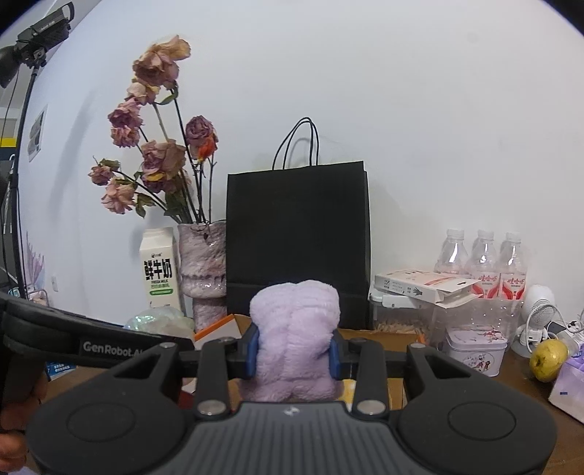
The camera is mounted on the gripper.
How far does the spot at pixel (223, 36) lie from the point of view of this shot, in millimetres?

522 millimetres

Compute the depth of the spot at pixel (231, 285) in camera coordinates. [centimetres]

49.1 centimetres

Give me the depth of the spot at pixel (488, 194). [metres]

0.397 metres

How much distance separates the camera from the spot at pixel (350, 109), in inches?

18.3 inches

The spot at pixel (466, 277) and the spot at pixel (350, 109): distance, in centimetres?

38.0 centimetres

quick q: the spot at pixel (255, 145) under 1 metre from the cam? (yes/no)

yes

